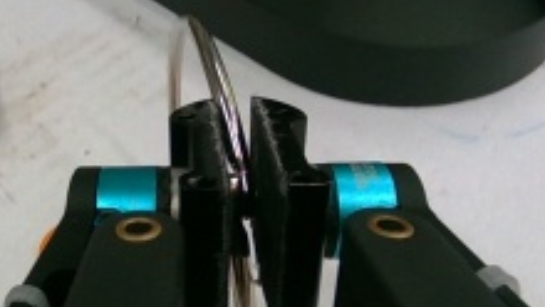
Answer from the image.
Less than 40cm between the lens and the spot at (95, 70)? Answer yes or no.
Yes

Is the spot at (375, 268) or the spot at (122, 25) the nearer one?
The spot at (375, 268)

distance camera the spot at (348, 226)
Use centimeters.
7.8cm

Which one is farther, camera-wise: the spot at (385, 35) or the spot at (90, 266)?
The spot at (385, 35)

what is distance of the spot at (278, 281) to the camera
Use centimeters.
8.7cm

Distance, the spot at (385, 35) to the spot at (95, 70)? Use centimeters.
12.8cm

